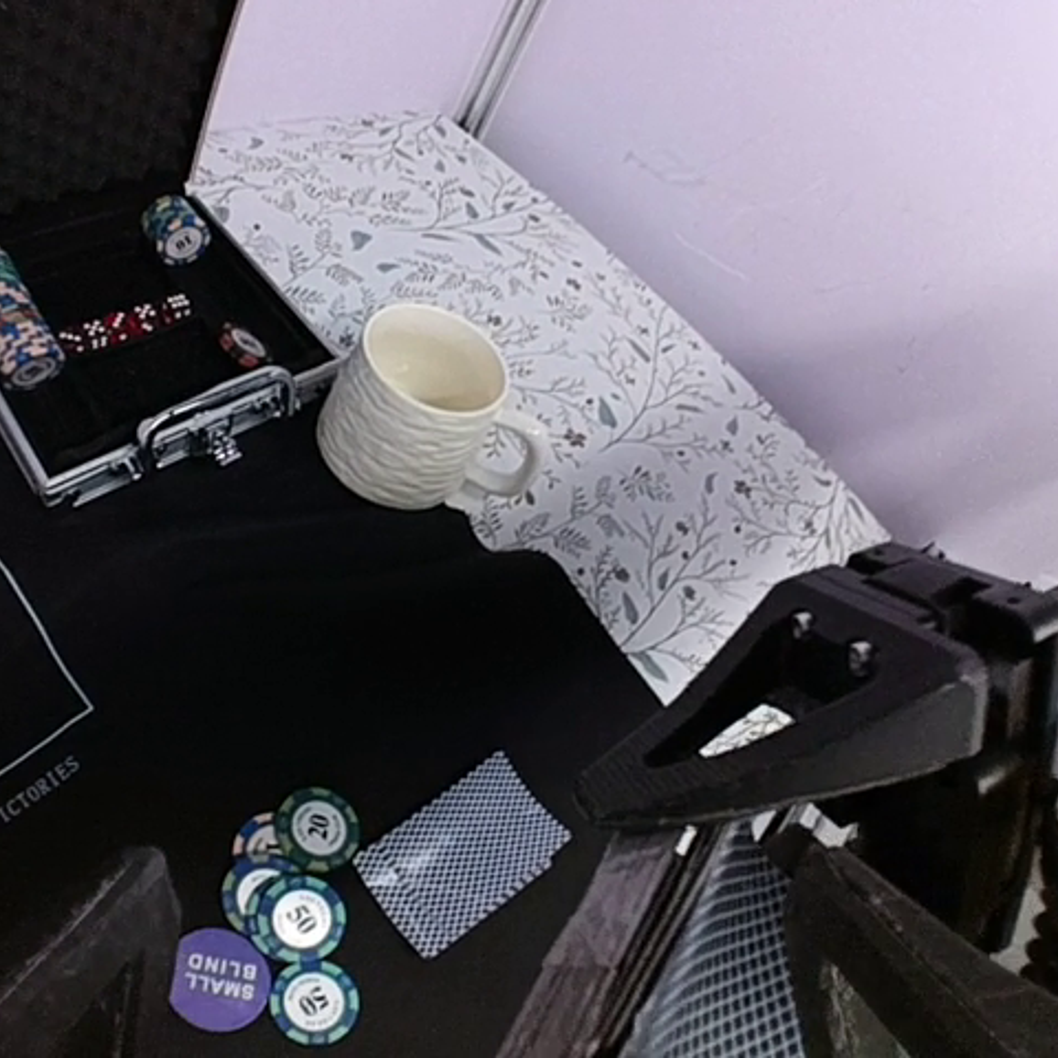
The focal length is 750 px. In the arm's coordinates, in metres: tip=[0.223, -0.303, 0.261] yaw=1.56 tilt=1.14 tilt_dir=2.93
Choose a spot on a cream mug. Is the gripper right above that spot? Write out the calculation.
Cream mug: at (415, 463)
Where the gripper would land: (252, 962)
Gap right in the picture ≈ 0.048 m
Gap up in the picture ≈ 0.263 m
Picture right, in the arm's axes = (cos(yaw), sin(yaw)) = (cos(1.56), sin(1.56)) = (0.011, 1.000)
Picture up, in the arm's axes = (-sin(yaw), cos(yaw)) = (-1.000, 0.011)
Move = gap right × picture right + gap up × picture up = 0.048 × (0.011, 1.000) + 0.263 × (-1.000, 0.011) = (-0.262, 0.051) m
Goal = tip + move = (0.223, -0.303) + (-0.262, 0.051) = (-0.039, -0.252) m
Length of the move = √((-0.262)² + 0.051²) = 0.267 m
Lined up (within 0.02 m)? 0.267 ≥ 0.02, so no
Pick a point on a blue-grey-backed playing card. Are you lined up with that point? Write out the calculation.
Blue-grey-backed playing card: at (474, 847)
Where the gripper would land: (252, 962)
Gap right in the picture ≈ 0.104 m
Gap up in the picture ≈ 0.067 m
Picture right, in the arm's axes = (cos(yaw), sin(yaw)) = (cos(1.56), sin(1.56)) = (0.011, 1.000)
Picture up, in the arm's axes = (-sin(yaw), cos(yaw)) = (-1.000, 0.011)
Move = gap right × picture right + gap up × picture up = 0.104 × (0.011, 1.000) + 0.067 × (-1.000, 0.011) = (-0.066, 0.105) m
Goal = tip + move = (0.223, -0.303) + (-0.066, 0.105) = (0.157, -0.198) m
Length of the move = √((-0.066)² + 0.105²) = 0.124 m
Lined up (within 0.02 m)? 0.124 ≥ 0.02, so no
